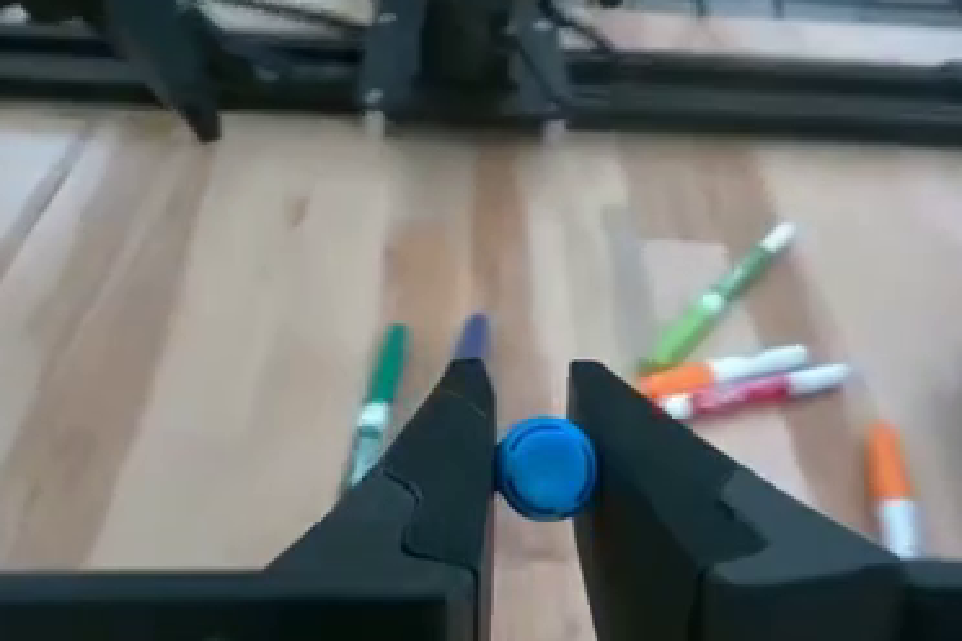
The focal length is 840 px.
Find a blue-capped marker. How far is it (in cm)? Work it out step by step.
Location: (544, 451)
Edges: (546, 417), (546, 518)
Apparent size = 518 − 417 = 101 px
Physical size ≈ 1.0 cm
Distance from the camera = focal length × physical size / apparent size = 840 × 1.0 / 101 = 8.3 cm
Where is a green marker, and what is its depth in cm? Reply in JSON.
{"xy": [684, 334], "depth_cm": 37.5}
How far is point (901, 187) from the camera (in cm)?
48.2
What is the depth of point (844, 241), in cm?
44.1
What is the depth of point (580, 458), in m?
0.084
